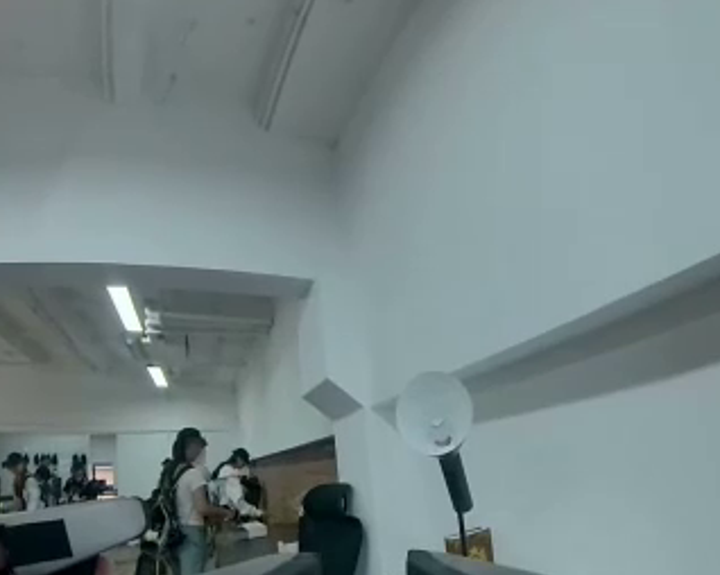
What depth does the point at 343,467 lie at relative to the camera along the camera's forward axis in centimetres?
145.3

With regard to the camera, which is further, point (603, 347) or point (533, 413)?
point (533, 413)

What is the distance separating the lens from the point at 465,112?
105.6 centimetres

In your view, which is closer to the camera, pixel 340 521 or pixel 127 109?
pixel 340 521

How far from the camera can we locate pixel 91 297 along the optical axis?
3588mm

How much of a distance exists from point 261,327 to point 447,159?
9.493 ft

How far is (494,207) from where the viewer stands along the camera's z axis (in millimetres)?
893

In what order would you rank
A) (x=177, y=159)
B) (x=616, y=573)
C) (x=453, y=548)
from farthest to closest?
1. (x=177, y=159)
2. (x=453, y=548)
3. (x=616, y=573)

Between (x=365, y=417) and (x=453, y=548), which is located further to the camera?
(x=365, y=417)

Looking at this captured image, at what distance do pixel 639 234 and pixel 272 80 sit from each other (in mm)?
1817

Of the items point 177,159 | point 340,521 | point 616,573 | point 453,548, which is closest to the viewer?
point 616,573

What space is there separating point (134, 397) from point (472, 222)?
585.1 centimetres

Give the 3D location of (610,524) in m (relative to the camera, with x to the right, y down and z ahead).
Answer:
(0.588, 0.505, 0.545)

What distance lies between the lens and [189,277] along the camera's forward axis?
150.5cm

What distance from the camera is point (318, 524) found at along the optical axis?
1.30 m

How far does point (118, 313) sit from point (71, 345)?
102.83 inches

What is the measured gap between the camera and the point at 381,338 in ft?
4.37

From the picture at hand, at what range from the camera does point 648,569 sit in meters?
0.42

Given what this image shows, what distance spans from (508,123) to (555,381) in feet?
2.29

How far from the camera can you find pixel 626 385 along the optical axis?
2.060 ft

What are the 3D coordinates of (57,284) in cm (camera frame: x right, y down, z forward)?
(-145.1, -10.6, 138.7)

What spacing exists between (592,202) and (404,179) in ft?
2.58

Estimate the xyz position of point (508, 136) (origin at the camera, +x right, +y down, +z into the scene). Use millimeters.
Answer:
(383, -415, 881)
